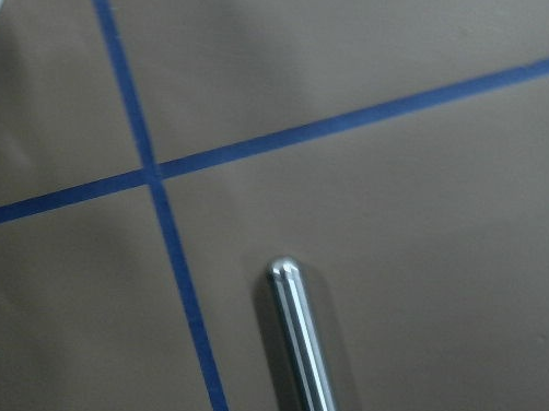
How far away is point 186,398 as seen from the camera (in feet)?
0.891

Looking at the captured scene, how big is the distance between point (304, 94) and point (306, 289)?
106mm

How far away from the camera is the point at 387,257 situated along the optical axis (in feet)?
0.886

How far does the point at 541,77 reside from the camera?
10.74 inches

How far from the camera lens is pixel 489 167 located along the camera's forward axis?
0.888 ft

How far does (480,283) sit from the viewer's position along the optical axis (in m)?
0.269

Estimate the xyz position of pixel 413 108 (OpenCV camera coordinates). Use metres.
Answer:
(0.076, -0.053, 0.275)

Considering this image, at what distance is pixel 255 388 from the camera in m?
0.269

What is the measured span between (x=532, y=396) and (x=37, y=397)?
10.52 inches

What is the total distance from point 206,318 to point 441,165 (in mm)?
151

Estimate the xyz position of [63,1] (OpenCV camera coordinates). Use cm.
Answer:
(-11.5, -11.2, 28.8)

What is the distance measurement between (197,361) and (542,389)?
7.36 inches

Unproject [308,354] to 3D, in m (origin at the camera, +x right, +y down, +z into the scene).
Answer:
(0.018, 0.080, 0.269)

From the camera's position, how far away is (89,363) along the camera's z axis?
27.7cm

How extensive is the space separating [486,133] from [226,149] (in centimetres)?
14.1

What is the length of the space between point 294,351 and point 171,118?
14.2 centimetres

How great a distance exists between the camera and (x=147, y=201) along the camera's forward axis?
0.278 m

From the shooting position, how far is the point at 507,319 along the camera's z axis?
26.8cm
